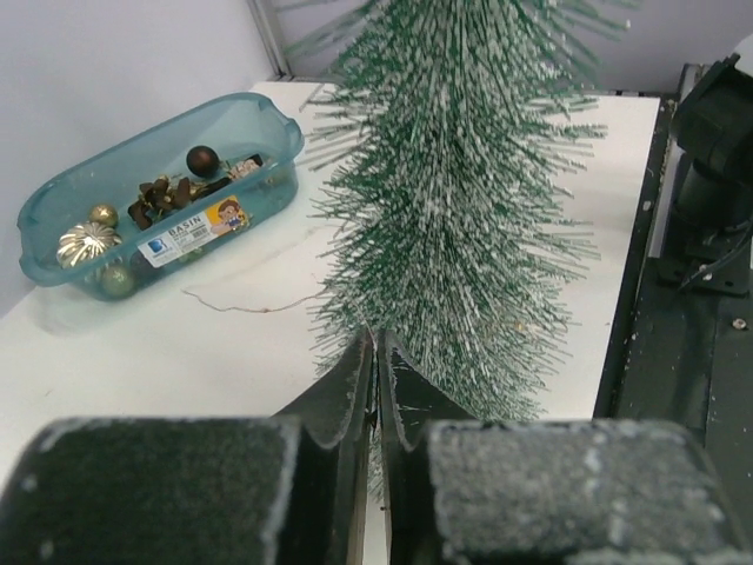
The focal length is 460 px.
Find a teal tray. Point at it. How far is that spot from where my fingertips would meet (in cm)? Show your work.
Where the fingertips would meet: at (374, 340), depth ≈ 14.9 cm
Teal tray: at (241, 126), depth ≈ 70.4 cm
Forward = object depth − fingertip depth = 70.4 − 14.9 = 55.5 cm
Right of the fingertips ≈ -21.2 cm
Down from the fingertips ≈ -26.3 cm
Total distance = √(forward² + right² + down²) = √(55.5² + (-21.2)² + (-26.3)²) = 65.0 cm
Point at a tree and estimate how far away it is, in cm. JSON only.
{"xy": [440, 183], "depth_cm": 14.5}
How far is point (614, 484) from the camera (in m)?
0.031
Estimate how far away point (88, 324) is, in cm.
55.9
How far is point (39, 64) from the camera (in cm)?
59.5
